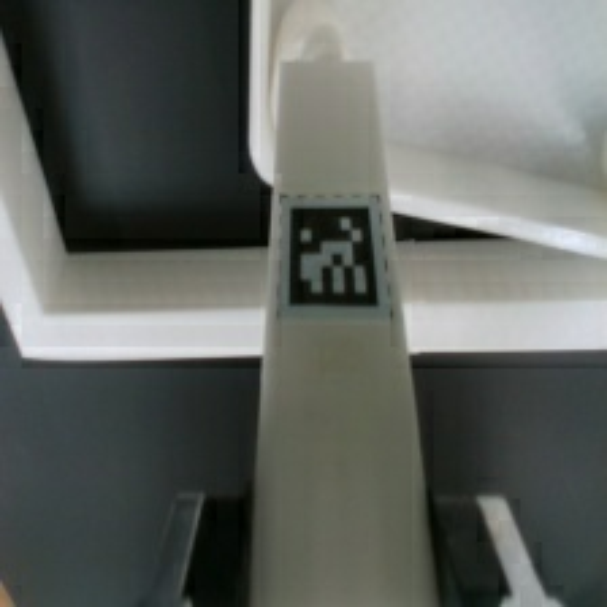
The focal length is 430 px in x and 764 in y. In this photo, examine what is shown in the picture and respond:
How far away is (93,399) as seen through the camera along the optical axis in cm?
29.9

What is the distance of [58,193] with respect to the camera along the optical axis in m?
0.236

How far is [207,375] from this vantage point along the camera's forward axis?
0.289 m

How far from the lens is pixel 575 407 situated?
0.298 meters

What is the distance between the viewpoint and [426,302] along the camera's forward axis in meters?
0.226

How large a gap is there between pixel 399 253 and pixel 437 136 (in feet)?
0.143

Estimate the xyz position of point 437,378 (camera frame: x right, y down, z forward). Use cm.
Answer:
(8.7, 3.0, 28.7)

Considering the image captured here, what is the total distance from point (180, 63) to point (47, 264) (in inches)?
3.90

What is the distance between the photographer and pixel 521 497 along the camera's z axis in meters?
0.337

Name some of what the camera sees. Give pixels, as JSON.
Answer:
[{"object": "leg", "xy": [337, 299]}]

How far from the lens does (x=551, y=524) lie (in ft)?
1.152

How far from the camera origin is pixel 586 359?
280mm

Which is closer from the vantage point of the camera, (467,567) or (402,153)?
(467,567)

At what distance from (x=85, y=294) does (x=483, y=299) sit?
0.709 ft

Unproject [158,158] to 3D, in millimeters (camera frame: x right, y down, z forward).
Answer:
(-79, -42, 227)

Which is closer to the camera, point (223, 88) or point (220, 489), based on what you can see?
point (223, 88)

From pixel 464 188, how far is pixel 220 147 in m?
0.123
